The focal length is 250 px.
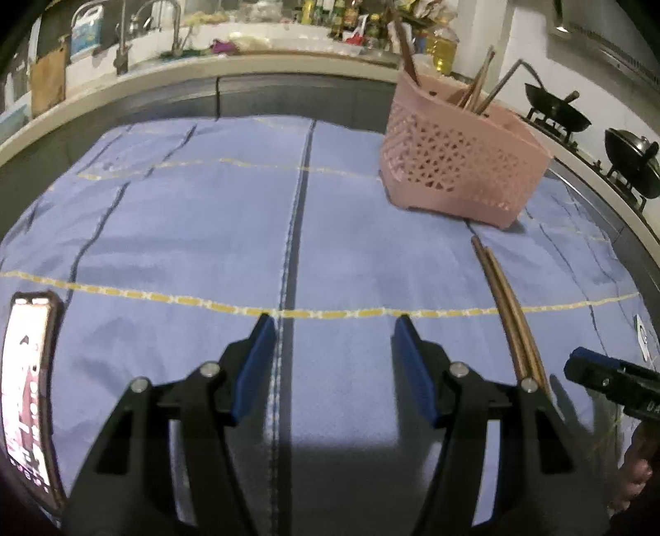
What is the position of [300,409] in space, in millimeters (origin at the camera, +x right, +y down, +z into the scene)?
(-16, 68, 102)

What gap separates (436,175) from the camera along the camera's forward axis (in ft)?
0.643

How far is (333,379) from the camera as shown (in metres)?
0.115

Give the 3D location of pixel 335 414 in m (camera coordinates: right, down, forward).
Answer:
(0.001, 0.071, 0.103)

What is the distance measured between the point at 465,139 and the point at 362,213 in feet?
0.355

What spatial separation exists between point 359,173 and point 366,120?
0.513m

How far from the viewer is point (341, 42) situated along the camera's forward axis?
58.2 centimetres

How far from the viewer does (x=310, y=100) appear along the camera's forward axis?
53.4cm

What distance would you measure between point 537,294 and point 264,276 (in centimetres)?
23.7

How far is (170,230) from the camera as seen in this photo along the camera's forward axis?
15.3 centimetres

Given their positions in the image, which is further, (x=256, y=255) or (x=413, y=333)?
(x=256, y=255)

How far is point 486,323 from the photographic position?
152mm

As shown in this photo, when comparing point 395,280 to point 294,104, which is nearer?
point 395,280

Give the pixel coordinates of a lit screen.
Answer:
[28, 396]

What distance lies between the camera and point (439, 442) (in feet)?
0.318

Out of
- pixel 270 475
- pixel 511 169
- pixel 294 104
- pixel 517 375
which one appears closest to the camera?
pixel 270 475

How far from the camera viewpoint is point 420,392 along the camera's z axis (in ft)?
0.261

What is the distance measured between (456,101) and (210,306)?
0.979ft
